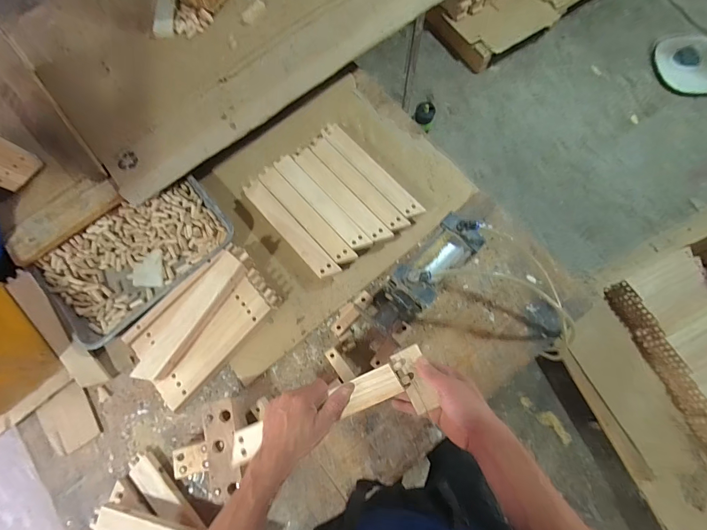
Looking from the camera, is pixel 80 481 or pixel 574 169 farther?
pixel 574 169

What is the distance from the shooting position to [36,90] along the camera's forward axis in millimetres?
753

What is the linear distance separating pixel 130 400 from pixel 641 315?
1515 millimetres

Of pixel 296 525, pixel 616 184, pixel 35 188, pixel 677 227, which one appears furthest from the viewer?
pixel 616 184

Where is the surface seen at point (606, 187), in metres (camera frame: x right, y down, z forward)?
(1.069, -0.326, 1.403)

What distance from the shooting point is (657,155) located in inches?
54.19

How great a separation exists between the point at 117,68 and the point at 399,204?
28.73 inches

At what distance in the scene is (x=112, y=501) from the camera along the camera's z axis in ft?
2.010

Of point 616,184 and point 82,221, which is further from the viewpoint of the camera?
point 616,184

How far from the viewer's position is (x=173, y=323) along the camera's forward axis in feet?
2.129

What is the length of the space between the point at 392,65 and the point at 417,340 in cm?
148.1

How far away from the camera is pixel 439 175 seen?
774mm

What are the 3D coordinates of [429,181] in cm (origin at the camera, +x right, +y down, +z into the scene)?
(17.8, -19.6, 77.5)

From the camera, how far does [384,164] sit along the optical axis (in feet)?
2.592

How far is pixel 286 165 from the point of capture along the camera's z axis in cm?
76.2

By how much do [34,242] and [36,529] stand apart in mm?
1199

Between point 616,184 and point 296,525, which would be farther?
point 616,184

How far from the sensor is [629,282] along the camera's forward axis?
116.1cm

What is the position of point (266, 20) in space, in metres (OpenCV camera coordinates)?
(-0.208, -0.586, 0.797)

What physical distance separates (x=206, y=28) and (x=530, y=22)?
4.753 ft

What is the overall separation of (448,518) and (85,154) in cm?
94.6

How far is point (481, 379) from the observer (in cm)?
66.9

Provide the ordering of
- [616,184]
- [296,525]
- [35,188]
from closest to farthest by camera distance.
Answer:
1. [296,525]
2. [35,188]
3. [616,184]
